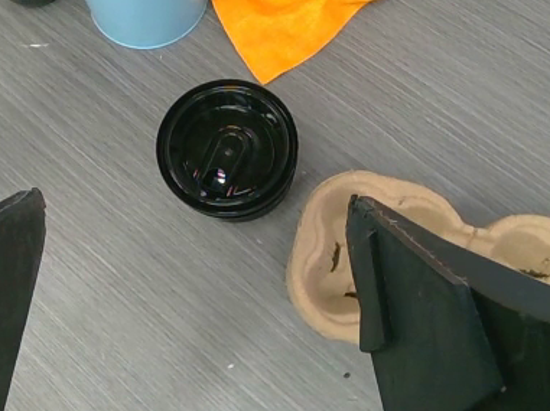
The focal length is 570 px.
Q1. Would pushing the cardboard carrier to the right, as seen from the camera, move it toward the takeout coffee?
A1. no

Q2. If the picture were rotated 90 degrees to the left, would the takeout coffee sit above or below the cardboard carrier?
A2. below

